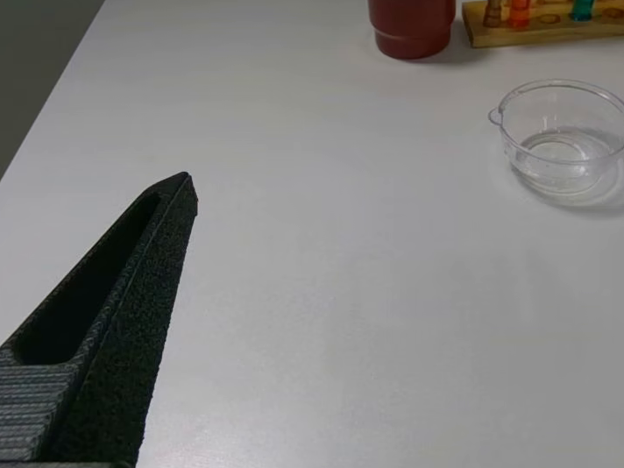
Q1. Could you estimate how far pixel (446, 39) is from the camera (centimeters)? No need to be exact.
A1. ~49 cm

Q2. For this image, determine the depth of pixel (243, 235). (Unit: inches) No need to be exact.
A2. ~15 in

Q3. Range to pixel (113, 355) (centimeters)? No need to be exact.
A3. ~9 cm

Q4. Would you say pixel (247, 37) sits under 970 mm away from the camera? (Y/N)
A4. Y

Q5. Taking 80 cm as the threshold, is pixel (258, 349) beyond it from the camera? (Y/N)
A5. N

